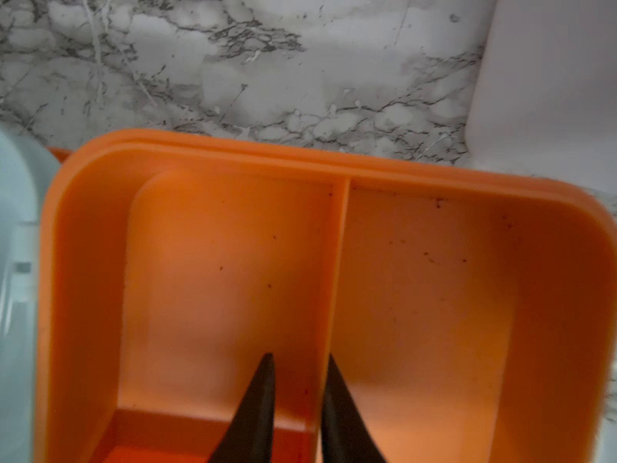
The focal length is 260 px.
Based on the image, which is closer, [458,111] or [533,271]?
[533,271]

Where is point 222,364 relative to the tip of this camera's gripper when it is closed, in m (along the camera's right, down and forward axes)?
(-0.029, -0.001, 0.001)

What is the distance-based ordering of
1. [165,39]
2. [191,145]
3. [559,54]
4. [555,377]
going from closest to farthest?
[191,145], [555,377], [559,54], [165,39]

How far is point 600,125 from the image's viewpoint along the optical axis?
12.0 cm

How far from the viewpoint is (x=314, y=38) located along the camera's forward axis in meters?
0.191

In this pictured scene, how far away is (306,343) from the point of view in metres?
0.098

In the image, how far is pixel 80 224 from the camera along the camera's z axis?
7.2 centimetres

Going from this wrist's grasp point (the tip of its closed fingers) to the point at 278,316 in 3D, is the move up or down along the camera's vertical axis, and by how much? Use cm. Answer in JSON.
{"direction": "up", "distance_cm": 1.9}

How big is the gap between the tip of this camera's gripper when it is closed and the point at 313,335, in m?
0.013

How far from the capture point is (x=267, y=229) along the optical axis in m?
0.094

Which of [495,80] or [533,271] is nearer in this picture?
[533,271]

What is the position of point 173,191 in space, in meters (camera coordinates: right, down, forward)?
(-0.049, -0.014, 0.092)

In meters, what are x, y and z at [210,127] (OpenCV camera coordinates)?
(-0.074, -0.074, 0.192)

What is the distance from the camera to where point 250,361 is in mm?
98

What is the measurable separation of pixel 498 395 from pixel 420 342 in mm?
39

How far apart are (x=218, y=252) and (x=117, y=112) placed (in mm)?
171

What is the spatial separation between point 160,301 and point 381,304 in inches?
3.25

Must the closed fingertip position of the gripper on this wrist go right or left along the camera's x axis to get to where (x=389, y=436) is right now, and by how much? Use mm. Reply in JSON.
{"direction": "right", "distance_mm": 35}

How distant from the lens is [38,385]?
0.221ft

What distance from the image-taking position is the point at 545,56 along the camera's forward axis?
0.542 ft

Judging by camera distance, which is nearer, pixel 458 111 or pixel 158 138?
pixel 158 138

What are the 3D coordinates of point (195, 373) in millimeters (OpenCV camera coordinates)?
(-43, 50, 97)

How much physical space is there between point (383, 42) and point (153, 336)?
0.746 feet

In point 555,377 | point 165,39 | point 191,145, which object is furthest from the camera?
point 165,39

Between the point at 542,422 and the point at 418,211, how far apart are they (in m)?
0.077

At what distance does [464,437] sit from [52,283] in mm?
150

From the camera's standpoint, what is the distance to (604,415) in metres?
0.078
